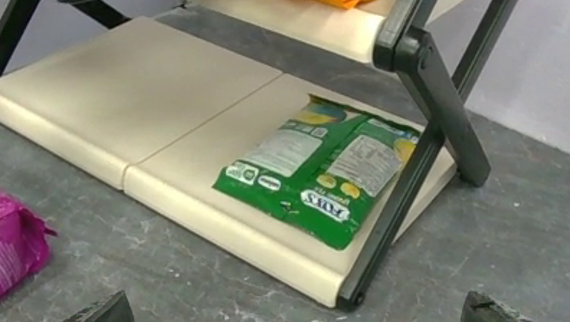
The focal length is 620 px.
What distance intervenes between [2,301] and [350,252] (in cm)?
27.0

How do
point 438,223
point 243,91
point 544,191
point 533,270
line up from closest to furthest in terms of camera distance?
point 533,270
point 438,223
point 544,191
point 243,91

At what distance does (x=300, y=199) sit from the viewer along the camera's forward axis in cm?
52.0

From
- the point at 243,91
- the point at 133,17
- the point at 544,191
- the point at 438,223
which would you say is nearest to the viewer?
the point at 438,223

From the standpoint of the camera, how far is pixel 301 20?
0.363 metres

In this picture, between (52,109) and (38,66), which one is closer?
(52,109)

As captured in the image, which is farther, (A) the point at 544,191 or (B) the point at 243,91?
(B) the point at 243,91

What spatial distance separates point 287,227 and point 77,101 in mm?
285

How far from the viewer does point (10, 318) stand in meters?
0.453

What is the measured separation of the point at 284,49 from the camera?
2.723 ft

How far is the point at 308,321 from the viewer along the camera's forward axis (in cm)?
46.2

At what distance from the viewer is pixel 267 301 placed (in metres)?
0.477

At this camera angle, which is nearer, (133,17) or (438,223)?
(438,223)

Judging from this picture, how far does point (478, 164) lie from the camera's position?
563 millimetres

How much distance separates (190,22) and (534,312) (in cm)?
59.9

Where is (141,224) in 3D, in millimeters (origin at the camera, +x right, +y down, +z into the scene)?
(-125, 57, 545)

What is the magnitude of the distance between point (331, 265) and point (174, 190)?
0.158 metres

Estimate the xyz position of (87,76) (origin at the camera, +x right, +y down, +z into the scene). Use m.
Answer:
(-0.215, -0.089, 0.698)

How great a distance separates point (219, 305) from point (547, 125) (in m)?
0.436

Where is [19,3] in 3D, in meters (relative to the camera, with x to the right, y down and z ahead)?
(-0.282, -0.165, 0.691)

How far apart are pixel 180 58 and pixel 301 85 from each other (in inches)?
5.94

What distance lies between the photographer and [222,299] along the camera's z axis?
0.477 metres

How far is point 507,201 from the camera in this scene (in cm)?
59.2
